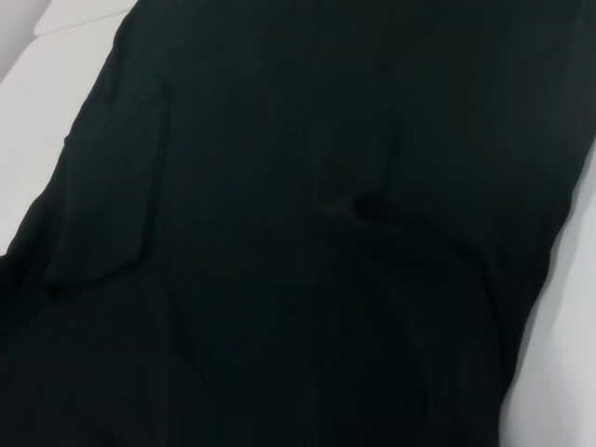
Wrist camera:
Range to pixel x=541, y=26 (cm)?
The camera is 28.8 centimeters from pixel x=541, y=26.
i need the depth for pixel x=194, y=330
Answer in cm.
I'd say 31.5 centimeters.
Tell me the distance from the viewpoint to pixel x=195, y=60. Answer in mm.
I'd say 469 millimeters.
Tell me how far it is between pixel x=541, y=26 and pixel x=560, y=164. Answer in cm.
They're about 8.5 centimeters apart.
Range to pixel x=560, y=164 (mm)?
Roughly 247 millimeters from the viewpoint.
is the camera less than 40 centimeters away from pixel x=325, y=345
Yes
